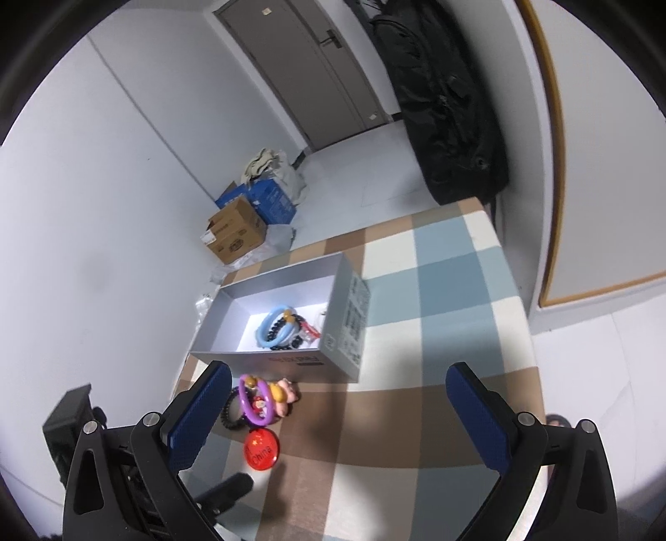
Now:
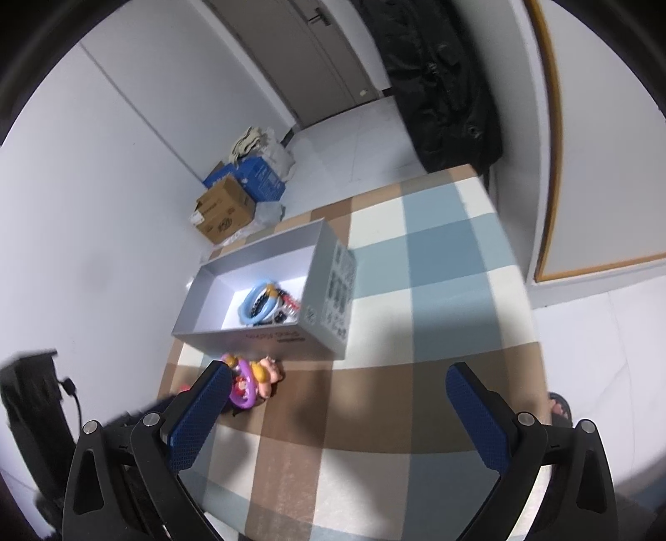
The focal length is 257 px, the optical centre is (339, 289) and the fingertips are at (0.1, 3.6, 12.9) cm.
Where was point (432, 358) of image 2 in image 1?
[439, 382]
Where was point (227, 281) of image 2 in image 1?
[244, 304]
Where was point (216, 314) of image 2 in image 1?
[233, 336]
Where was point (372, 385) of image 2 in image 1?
[384, 406]
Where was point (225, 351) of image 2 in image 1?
[243, 371]
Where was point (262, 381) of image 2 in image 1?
[280, 401]
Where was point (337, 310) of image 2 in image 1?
[353, 337]
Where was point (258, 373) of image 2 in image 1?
[276, 393]
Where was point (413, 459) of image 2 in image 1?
[421, 473]
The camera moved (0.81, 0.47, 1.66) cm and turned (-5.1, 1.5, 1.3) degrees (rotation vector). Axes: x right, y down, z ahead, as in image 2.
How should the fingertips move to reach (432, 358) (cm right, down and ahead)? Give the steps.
Match in image 1: (439, 382)
Lens distortion: too large to triangulate
Depth ≈ 16.3 cm
Right of the camera ≈ 6.3 cm
Down from the camera ≈ 4.7 cm
From the fingertips = (right, down, depth) - fingertips = (6.3, 4.7, 16.3) - (0.1, 3.6, 12.9) = (6.2, 1.1, 3.4) cm
Is that point where the fingertips would close? no
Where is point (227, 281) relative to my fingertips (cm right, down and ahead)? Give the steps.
Match in image 1: (244, 304)
Lens distortion: too large to triangulate
Depth ≈ 30.6 cm
Right of the camera ≈ -14.4 cm
Down from the camera ≈ -1.0 cm
From the fingertips = (right, down, depth) - fingertips = (-14.4, -1.0, 30.6) - (0.1, 3.6, 12.9) = (-14.5, -4.6, 17.7) cm
Is that point where the fingertips would close? no
